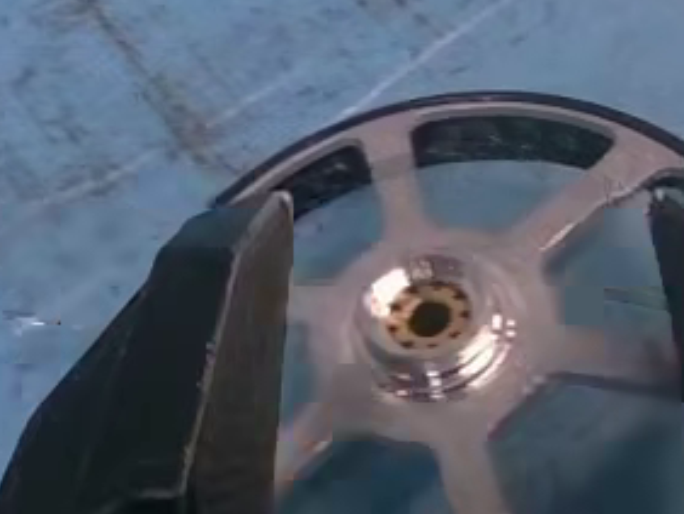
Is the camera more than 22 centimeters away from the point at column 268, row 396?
no
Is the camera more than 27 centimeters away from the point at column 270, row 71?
no
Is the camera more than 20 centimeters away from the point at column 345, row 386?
no
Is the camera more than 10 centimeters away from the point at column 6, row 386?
yes
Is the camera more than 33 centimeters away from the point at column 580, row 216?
no
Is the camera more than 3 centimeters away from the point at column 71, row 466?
yes
